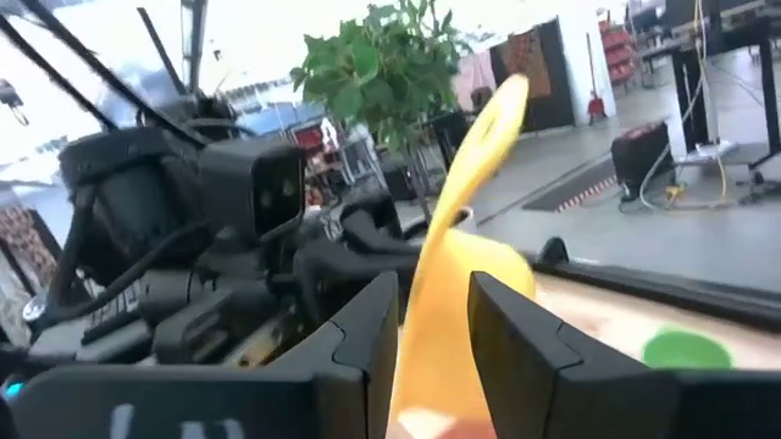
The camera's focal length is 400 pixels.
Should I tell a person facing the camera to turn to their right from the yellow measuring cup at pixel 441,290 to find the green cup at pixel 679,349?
No.
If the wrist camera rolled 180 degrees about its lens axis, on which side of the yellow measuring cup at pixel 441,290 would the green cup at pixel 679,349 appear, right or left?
Left.
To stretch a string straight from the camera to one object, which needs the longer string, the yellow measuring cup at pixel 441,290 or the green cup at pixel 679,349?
The green cup.
